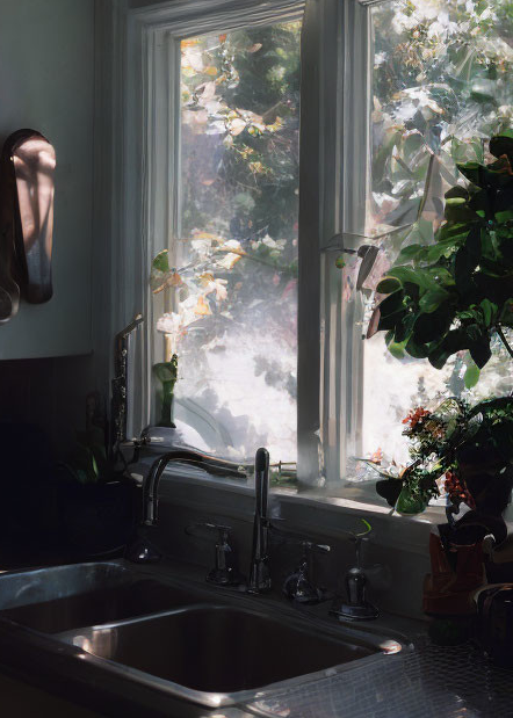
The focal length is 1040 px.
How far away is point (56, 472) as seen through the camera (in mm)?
2281

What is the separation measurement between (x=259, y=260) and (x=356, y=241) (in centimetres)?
29

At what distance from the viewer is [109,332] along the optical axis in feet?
8.02

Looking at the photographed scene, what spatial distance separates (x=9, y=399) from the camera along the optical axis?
8.81 ft

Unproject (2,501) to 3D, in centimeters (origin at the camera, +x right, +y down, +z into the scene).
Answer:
(-58, 32, 242)

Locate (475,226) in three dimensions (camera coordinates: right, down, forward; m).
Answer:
(0.33, -0.20, 1.56)

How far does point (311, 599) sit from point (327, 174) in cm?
80

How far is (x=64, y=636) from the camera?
1.78 meters

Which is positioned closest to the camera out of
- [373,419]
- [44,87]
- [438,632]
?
[438,632]

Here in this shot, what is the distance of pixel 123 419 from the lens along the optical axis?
2.40 m

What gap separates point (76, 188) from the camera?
2.44 m

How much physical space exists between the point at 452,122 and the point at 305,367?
563mm

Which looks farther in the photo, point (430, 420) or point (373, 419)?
point (373, 419)

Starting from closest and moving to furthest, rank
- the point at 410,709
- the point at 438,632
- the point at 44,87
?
the point at 410,709 → the point at 438,632 → the point at 44,87

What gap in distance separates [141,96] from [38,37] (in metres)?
0.26

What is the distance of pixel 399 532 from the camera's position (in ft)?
5.87

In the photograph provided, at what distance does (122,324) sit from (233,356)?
34 cm

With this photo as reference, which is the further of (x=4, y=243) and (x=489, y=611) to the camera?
(x=4, y=243)

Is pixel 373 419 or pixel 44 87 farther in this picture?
pixel 44 87

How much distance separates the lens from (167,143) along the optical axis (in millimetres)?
2377

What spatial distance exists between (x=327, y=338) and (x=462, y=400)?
16.8 inches

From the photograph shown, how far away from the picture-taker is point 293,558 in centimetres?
196

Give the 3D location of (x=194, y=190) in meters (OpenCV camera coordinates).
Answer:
(-0.14, -0.38, 2.33)
